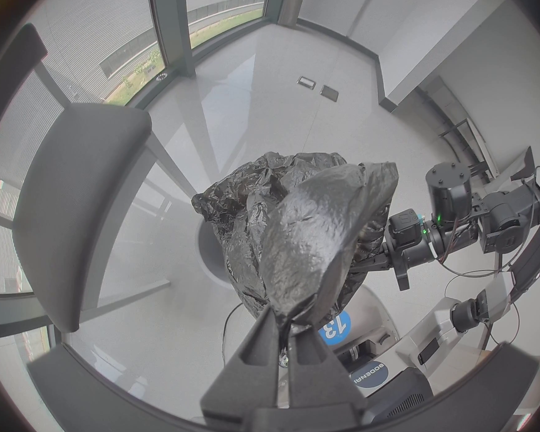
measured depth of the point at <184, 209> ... 59 centimeters
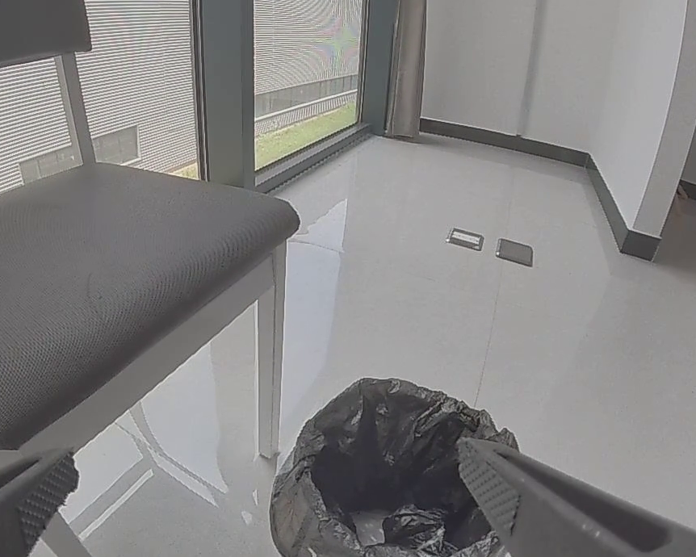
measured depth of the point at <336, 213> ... 149 centimeters
